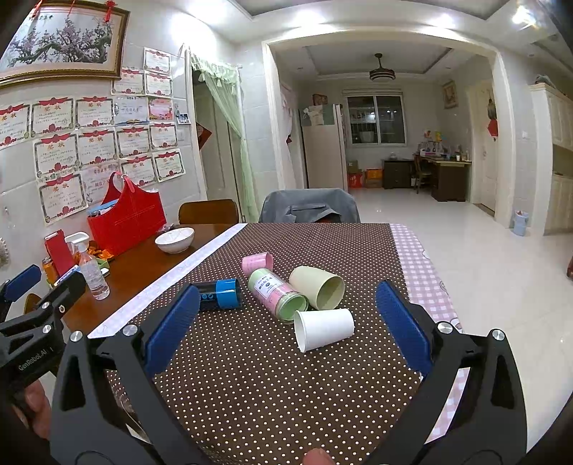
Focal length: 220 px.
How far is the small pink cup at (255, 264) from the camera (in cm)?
57.8
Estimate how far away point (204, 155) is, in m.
2.439
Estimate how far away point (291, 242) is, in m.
0.750
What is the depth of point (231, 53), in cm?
202.5
